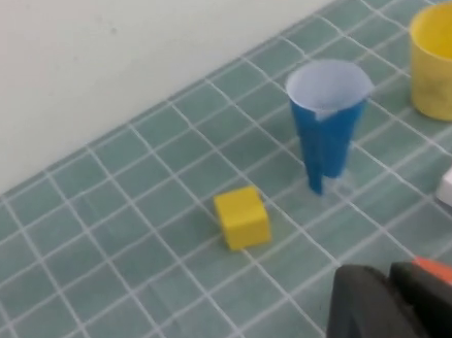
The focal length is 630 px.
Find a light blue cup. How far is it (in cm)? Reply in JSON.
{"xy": [328, 91], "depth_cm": 49.0}
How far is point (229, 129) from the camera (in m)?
0.650
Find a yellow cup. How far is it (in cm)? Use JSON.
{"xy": [441, 27], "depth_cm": 58.6}
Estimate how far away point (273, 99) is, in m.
0.667
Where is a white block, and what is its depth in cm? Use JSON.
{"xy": [450, 192], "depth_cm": 52.6}
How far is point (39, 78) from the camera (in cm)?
59.1
